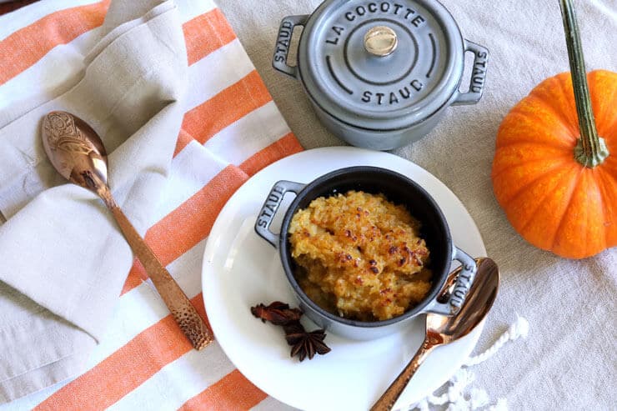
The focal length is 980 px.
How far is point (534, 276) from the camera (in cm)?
66.0
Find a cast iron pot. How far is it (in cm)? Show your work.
Position in the image: (395, 195)
Edges: (267, 198), (469, 287)
Size in the image = sqrt((469 - 267)^2 + (287 - 198)^2) = 221 px
True size ≈ 13.7 cm
Depth = focal length * true size / size in the image = 980 * 13.7 / 221 = 60.8 cm
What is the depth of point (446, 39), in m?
0.632
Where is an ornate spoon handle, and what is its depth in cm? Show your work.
Position in the image: (165, 284)
Edges: (108, 202), (205, 346)
Size in the image = sqrt((205 - 108)^2 + (346 - 202)^2) = 174 px
True size ≈ 11.3 cm
Depth = focal length * true size / size in the image = 980 * 11.3 / 174 = 63.6 cm
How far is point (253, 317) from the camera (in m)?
0.625
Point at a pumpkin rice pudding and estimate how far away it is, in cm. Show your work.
Position in the image: (359, 256)
Edges: (293, 218), (426, 293)
Size in the image = sqrt((426 - 293)^2 + (293 - 218)^2) = 153 px
True size ≈ 9.4 cm
Depth = focal length * true size / size in the image = 980 * 9.4 / 153 = 60.2 cm
